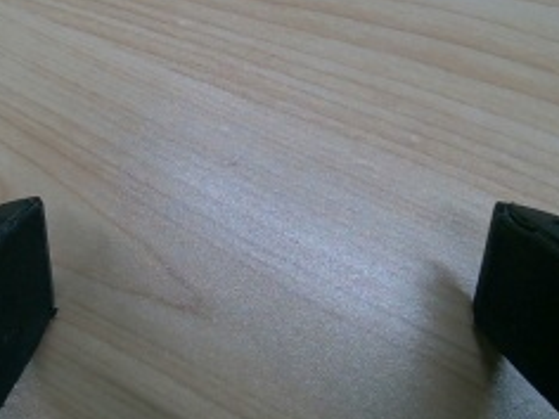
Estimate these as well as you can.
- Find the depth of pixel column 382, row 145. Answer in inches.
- 4.7 in.
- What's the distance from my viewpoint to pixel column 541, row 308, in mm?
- 80 mm.
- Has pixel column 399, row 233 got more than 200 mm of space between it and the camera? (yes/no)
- No.
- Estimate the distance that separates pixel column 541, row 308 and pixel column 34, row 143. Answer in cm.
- 10.3 cm.
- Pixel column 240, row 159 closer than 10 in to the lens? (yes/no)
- Yes.
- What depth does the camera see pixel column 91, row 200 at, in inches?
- 4.2 in.
